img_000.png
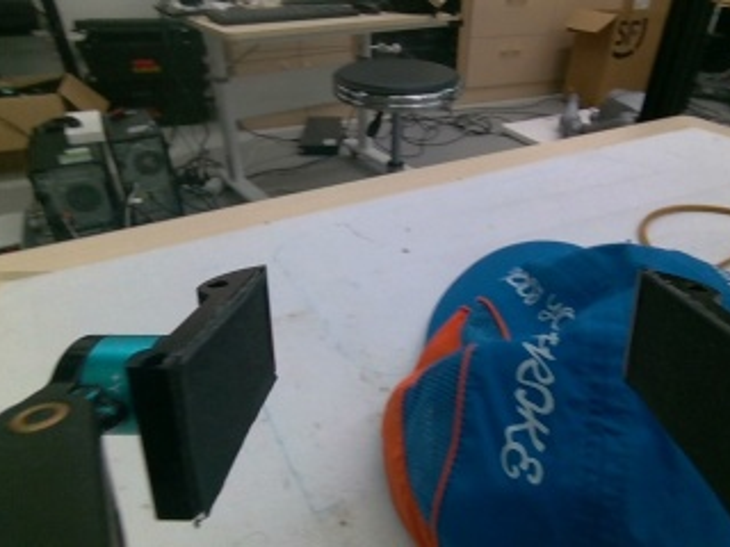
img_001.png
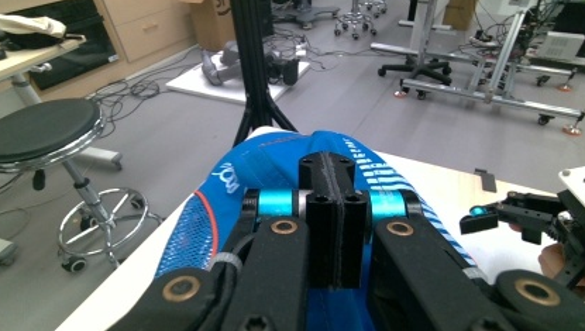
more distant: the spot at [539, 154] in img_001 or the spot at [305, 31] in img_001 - the spot at [305, 31] in img_001
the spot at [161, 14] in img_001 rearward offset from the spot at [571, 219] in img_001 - 2.269 m
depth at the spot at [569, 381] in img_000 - 0.171 m
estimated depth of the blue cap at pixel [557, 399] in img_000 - 0.171 m
